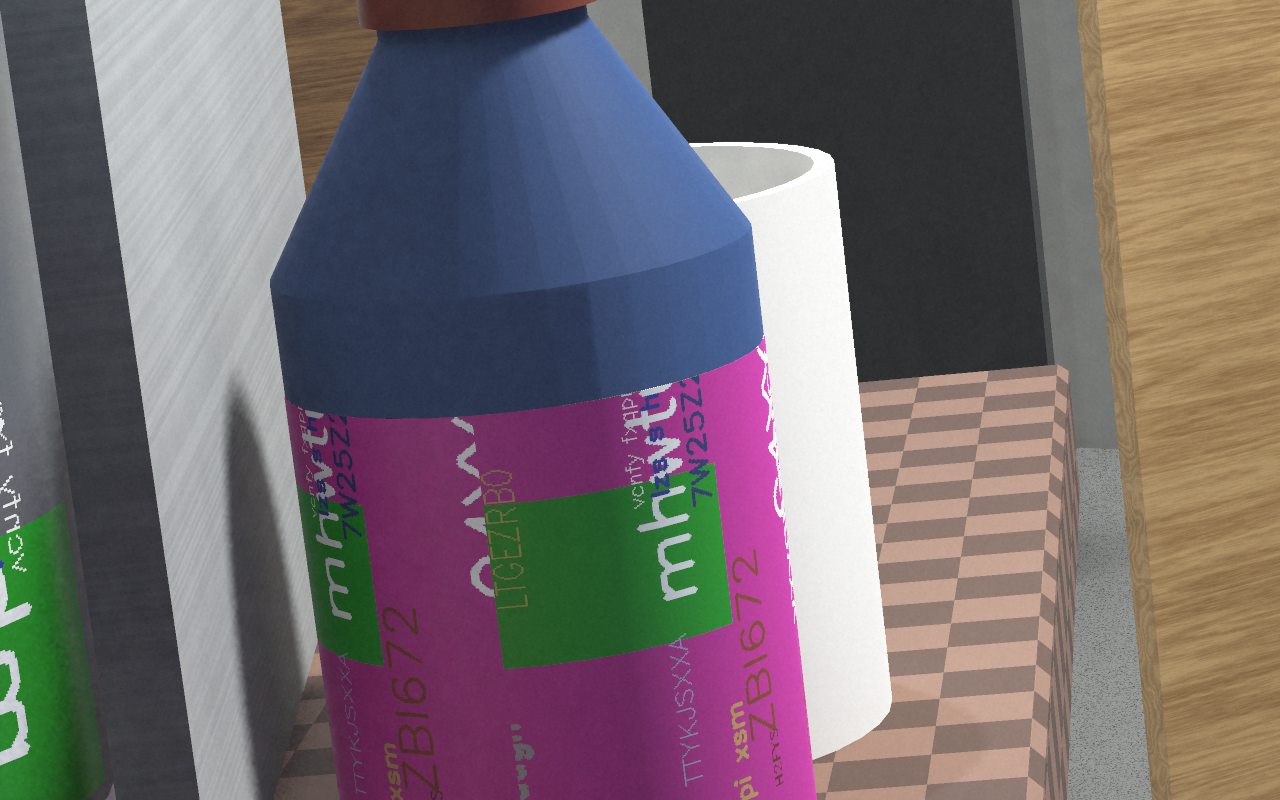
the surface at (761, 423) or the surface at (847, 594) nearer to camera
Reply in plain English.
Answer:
The nearer one is the surface at (761, 423).
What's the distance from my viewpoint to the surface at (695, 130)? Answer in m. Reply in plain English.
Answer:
Maybe 3.252 meters.
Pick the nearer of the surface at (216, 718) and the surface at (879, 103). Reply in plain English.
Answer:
The surface at (216, 718).
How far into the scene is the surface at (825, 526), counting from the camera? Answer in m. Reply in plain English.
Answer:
It's about 0.630 meters away.
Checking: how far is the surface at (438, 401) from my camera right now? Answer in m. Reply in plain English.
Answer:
I'd estimate 0.493 meters.
